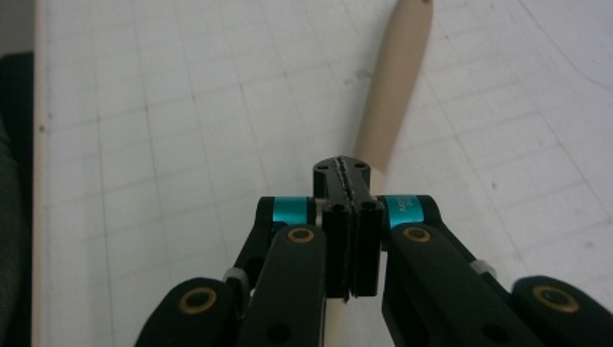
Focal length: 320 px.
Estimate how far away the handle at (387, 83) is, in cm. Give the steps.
Physical span ≈ 2.1 cm
Edges: (372, 79), (412, 91)
Span in pixels = √((412 - 372)² + (91 - 79)²) = 42 px
Depth = focal length · physical span / span in pixels = 320 · 2.1 / 42 = 16.0 cm
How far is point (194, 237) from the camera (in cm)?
13.3
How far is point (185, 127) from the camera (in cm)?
15.2
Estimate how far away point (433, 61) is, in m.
0.17
